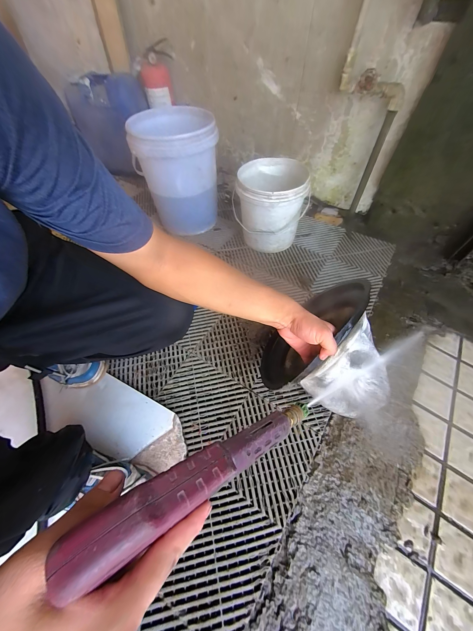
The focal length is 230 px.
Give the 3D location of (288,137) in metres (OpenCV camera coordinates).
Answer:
(0.224, -0.763, 0.991)

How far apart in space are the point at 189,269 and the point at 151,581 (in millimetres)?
314

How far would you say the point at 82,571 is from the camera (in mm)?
121

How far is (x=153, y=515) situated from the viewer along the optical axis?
146 mm

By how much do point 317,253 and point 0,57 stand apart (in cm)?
89.3

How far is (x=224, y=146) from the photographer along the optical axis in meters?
1.17

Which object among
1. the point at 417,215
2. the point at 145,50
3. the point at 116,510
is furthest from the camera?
the point at 145,50

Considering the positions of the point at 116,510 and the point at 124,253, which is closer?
the point at 116,510

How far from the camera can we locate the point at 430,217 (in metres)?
0.88

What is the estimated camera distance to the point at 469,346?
2.527ft

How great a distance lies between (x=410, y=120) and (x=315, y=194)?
394mm

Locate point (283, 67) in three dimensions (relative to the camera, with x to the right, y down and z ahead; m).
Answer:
(0.169, -0.898, 0.837)

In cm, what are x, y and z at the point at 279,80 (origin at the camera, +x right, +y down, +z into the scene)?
(16.1, -88.3, 86.8)

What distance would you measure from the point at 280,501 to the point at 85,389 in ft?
1.79

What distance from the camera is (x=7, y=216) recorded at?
20.7 centimetres

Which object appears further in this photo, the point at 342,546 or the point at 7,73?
the point at 342,546

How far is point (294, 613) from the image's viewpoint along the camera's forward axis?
0.42 meters

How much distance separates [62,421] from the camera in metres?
0.58

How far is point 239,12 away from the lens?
2.655ft

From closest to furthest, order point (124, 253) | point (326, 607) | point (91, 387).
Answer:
1. point (124, 253)
2. point (326, 607)
3. point (91, 387)

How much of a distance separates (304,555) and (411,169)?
46.54 inches

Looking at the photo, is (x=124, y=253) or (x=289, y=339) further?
(x=289, y=339)

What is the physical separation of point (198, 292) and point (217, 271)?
46 mm
